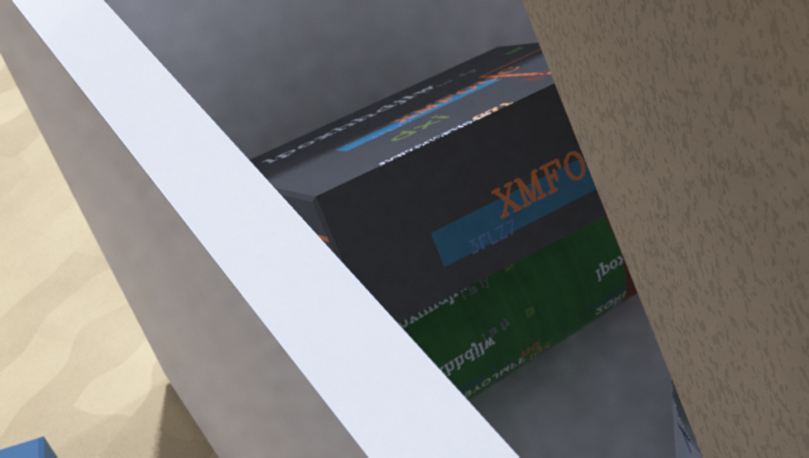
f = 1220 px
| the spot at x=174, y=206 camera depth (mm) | 152 |
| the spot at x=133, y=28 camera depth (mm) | 286 |
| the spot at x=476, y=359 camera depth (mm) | 303 |
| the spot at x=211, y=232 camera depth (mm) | 147 |
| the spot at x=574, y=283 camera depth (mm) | 310 |
